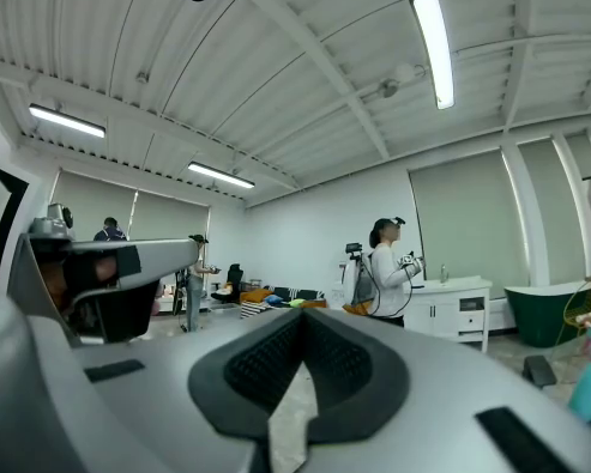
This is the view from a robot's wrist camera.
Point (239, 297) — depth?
3.83 meters
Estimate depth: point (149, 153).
2.36 meters
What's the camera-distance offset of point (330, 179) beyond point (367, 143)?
0.72 meters
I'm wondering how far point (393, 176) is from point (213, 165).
3.06 meters
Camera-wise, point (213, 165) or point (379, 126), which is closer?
point (379, 126)
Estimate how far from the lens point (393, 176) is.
2.47 meters
